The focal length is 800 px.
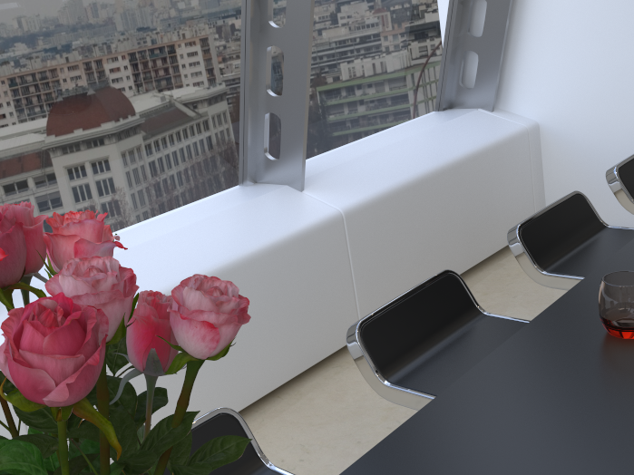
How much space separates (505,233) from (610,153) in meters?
0.67

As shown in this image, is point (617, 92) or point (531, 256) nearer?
point (531, 256)

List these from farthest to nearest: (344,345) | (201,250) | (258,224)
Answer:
(344,345) > (258,224) > (201,250)

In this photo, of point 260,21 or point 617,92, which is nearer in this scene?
point 260,21

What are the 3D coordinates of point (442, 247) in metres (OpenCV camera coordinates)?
(0.61, 0.05, 3.96)

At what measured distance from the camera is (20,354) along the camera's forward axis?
1.46ft

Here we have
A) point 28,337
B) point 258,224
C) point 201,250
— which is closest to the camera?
point 28,337

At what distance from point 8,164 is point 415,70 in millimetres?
2424

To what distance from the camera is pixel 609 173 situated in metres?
2.59

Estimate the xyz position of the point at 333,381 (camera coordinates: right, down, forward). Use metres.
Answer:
(0.07, 0.59, 3.33)

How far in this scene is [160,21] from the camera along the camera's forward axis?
301 cm

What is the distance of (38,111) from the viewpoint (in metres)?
2.75

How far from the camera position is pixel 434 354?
5.87ft

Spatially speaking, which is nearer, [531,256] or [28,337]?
[28,337]

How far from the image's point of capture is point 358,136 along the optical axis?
4.25 metres

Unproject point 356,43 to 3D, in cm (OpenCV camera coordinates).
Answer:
(19, -95, 395)

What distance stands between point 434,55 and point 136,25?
2.08 m

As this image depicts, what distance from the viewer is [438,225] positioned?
3919mm

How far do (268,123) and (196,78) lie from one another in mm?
444

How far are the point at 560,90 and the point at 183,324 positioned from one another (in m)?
4.15

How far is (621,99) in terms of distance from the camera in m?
4.17

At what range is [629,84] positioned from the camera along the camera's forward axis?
13.5 feet

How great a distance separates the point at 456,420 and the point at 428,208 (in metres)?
2.59
